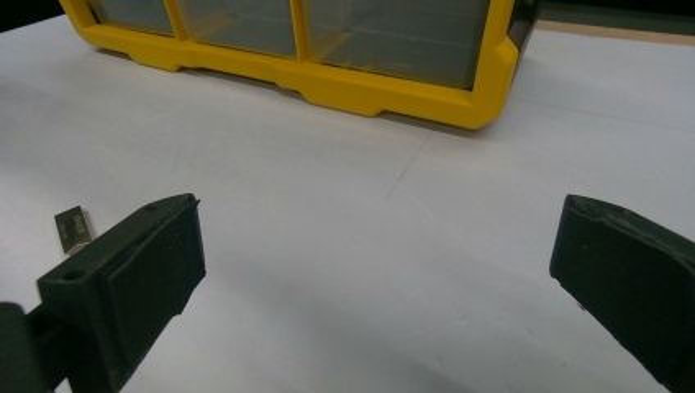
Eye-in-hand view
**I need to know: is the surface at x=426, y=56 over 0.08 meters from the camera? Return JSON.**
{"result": true}

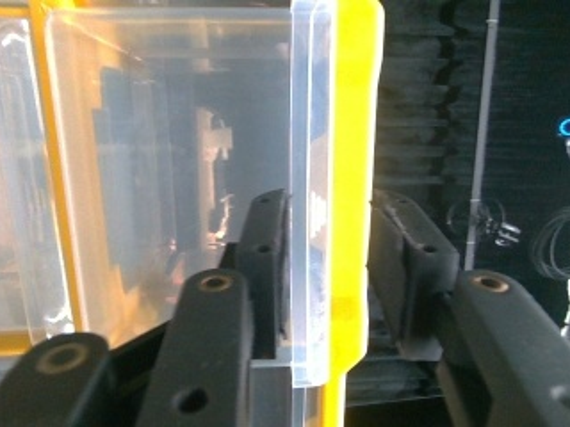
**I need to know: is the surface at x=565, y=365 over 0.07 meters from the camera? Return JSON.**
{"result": false}

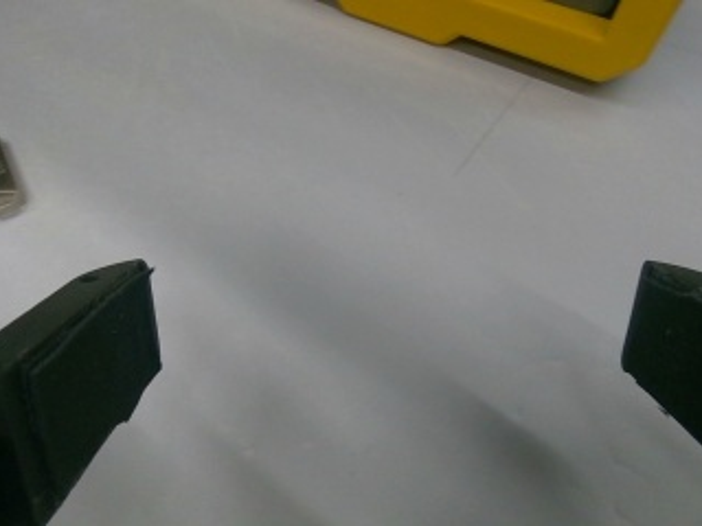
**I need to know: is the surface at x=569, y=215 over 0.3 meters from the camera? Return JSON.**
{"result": false}

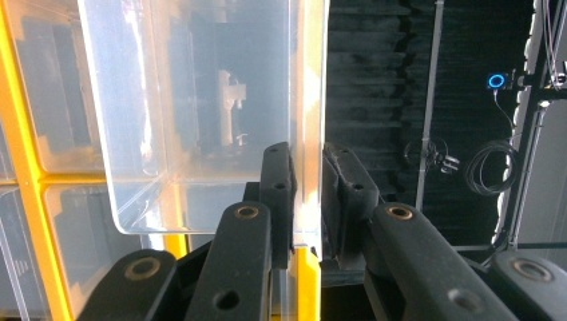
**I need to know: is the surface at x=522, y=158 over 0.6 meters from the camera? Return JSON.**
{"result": true}

